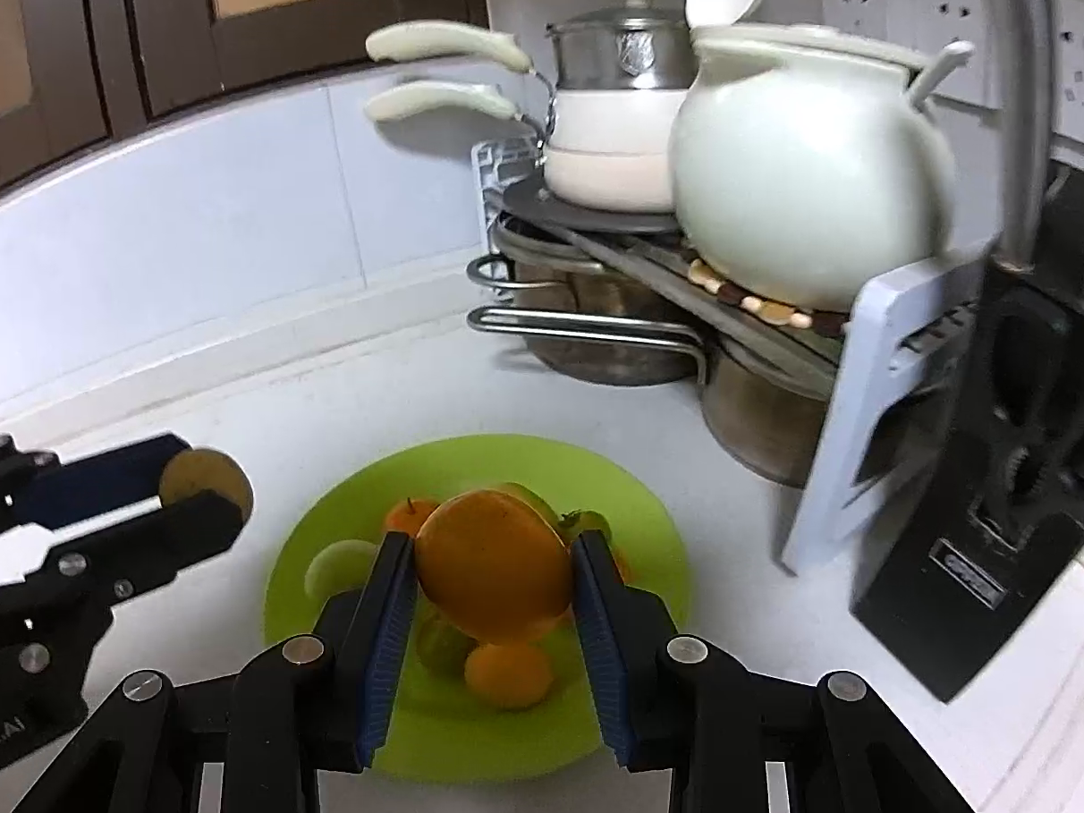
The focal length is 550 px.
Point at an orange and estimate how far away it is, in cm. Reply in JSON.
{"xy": [492, 563], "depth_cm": 10.6}
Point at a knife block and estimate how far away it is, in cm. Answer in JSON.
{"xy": [929, 574], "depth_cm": 18.2}
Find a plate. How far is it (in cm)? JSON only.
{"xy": [447, 736], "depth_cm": 20.4}
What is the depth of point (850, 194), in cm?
17.6
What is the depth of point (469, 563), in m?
0.11
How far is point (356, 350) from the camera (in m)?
0.52
